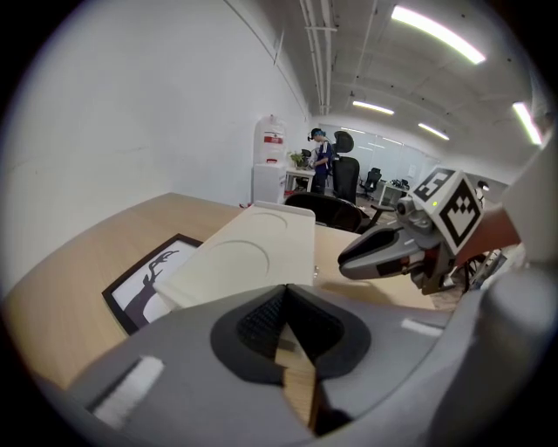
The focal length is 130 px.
distance from camera to the cream lid located at (254,254) ... 156 mm
larger camera distance the point at (210,259) or the point at (165,215) ... the point at (165,215)
the point at (289,163) distance to camera ... 2312 mm
the point at (276,195) vs the point at (200,227) nearer ... the point at (200,227)
the point at (294,104) distance from lens ... 1934 mm
camera-to-point at (307,127) distance ... 3357 mm
distance between the point at (165,215) and the cream lid located at (254,254) ... 399 mm
real distance the point at (294,104) to the point at (289,163) ... 1159 mm
